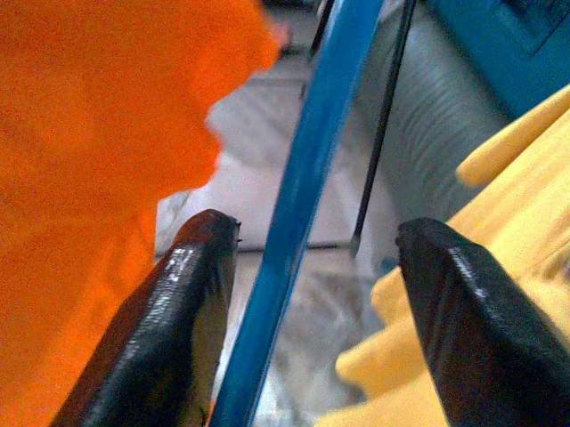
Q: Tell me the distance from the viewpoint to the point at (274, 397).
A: About 72.9 centimeters
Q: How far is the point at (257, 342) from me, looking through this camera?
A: About 9.4 centimeters
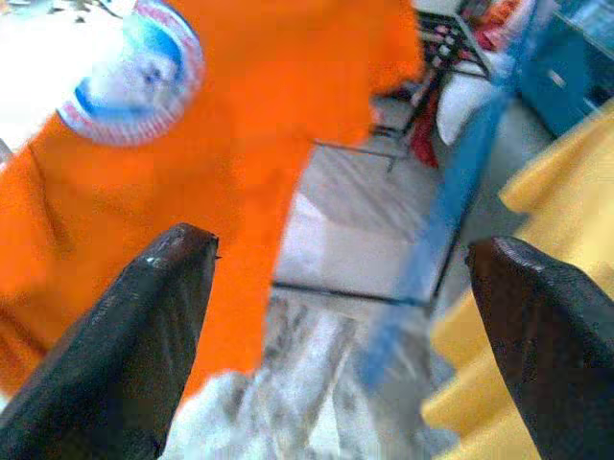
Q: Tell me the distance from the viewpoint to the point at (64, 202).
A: About 19.2 centimeters
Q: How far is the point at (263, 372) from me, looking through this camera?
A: About 84.3 centimeters
